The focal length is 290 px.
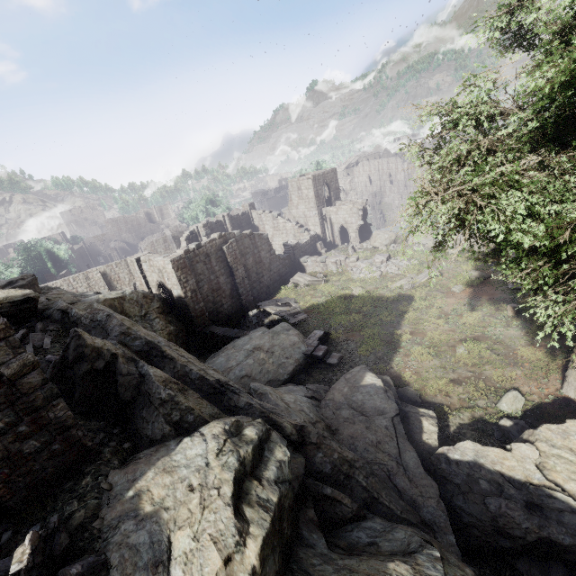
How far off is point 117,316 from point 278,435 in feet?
28.4

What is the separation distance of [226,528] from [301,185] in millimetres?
38837

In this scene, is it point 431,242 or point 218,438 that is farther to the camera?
point 431,242

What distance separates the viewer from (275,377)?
15.6m

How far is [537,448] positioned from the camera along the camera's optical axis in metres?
7.52

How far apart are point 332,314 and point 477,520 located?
14.9 metres

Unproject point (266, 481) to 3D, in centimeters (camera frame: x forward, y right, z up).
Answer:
(486, -36, -326)

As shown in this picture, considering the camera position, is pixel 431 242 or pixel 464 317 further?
pixel 431 242

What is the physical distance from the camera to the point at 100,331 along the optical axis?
458 inches

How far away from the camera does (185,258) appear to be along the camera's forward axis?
20.8m

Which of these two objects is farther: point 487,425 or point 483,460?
point 487,425

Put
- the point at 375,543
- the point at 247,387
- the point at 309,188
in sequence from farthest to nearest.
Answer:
the point at 309,188
the point at 247,387
the point at 375,543

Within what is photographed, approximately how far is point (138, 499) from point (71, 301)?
15.5 meters

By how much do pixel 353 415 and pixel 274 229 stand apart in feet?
101

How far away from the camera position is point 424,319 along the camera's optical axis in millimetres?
17609

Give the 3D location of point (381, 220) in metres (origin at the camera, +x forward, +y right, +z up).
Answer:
(60.88, 19.69, 14.17)

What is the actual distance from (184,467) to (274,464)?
1.58 m

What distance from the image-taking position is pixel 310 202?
128 ft

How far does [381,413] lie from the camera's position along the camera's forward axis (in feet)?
34.2

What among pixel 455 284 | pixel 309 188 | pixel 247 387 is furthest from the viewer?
pixel 309 188

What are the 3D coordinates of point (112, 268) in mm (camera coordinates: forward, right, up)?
(37406, -22736, 2513)

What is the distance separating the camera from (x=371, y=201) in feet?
227

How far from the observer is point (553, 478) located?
23.1ft
